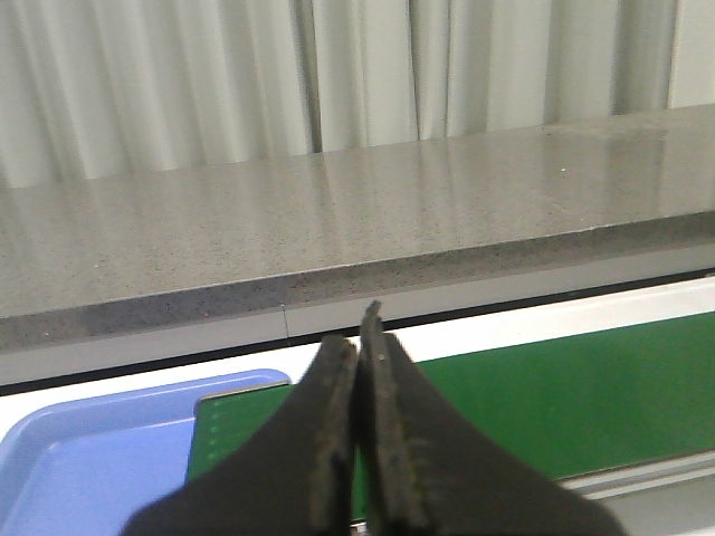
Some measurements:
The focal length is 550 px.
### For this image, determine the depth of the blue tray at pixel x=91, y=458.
50.3 cm

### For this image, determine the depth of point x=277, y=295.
62.3 cm

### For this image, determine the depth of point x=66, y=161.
117.0 cm

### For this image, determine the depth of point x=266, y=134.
120.8 cm

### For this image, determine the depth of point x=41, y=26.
104.5 cm

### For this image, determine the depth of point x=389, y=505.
7.4 cm

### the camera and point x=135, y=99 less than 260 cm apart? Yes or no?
yes

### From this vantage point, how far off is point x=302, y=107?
117.0 cm

